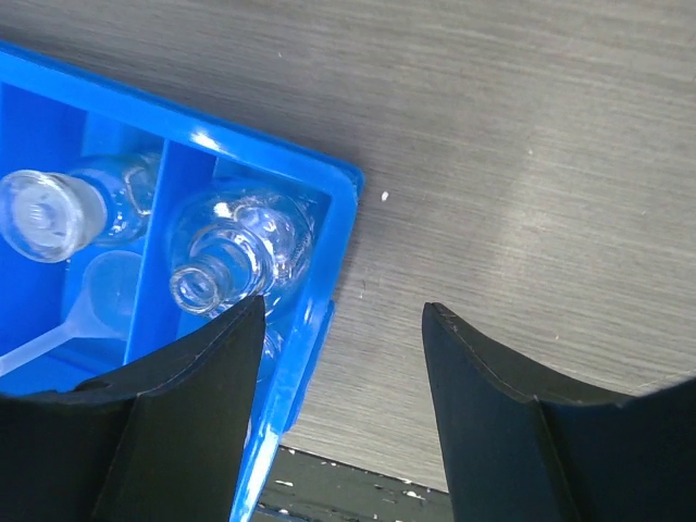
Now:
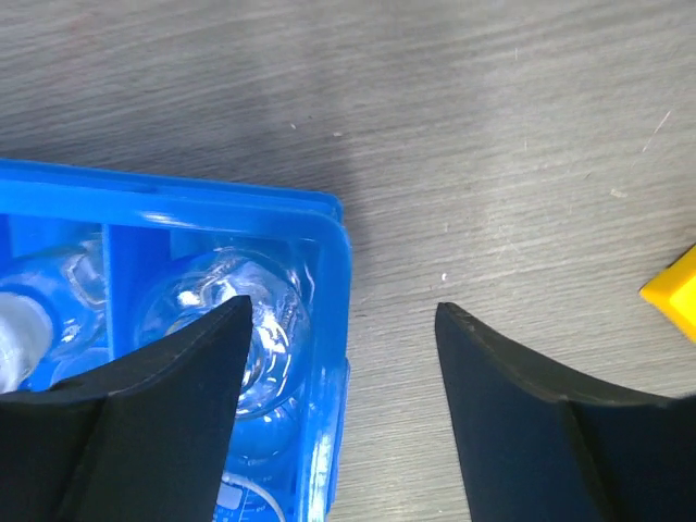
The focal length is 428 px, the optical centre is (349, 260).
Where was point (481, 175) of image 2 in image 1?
out of view
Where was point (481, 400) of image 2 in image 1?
on the gripper
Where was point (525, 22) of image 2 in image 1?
out of view
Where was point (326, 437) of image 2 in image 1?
moved
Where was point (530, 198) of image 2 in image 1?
out of view
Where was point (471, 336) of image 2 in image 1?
on the gripper
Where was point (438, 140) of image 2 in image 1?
out of view
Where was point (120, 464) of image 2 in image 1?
on the gripper
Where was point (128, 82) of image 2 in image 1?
out of view
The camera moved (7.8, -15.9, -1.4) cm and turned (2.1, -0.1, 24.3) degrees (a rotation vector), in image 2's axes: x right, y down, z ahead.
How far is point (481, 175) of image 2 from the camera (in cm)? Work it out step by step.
In image 1: out of view, so can't triangulate
Depth ≈ 21.1 cm
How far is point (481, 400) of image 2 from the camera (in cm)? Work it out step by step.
In image 1: it moves with the camera, so can't triangulate
Depth ≈ 9.8 cm
